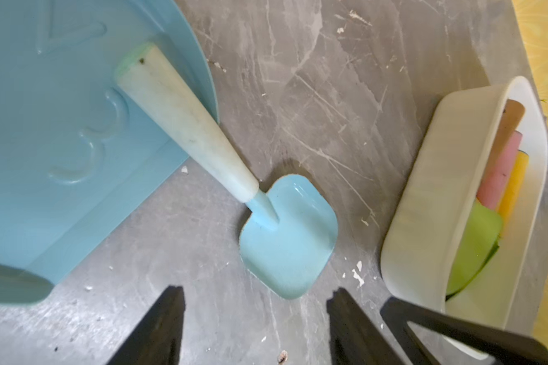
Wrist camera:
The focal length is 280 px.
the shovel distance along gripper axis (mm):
99
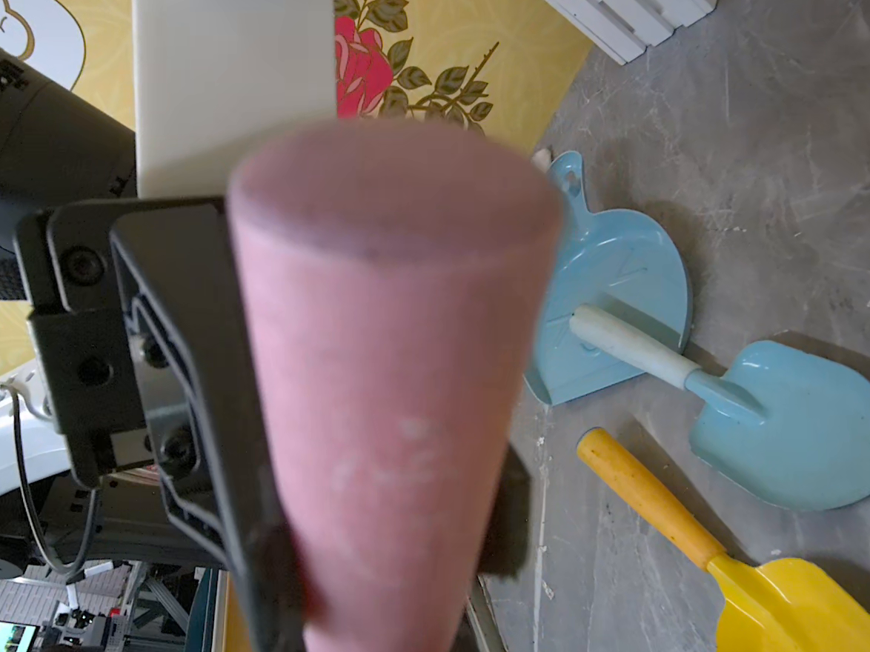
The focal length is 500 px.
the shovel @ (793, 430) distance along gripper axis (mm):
161
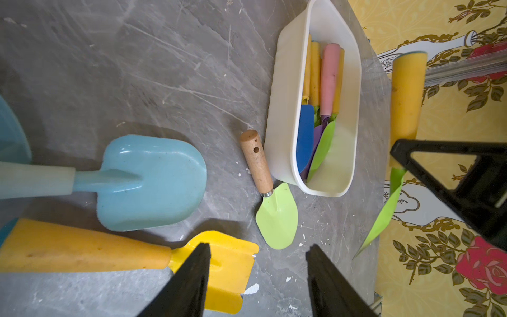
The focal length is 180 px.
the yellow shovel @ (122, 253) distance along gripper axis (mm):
23
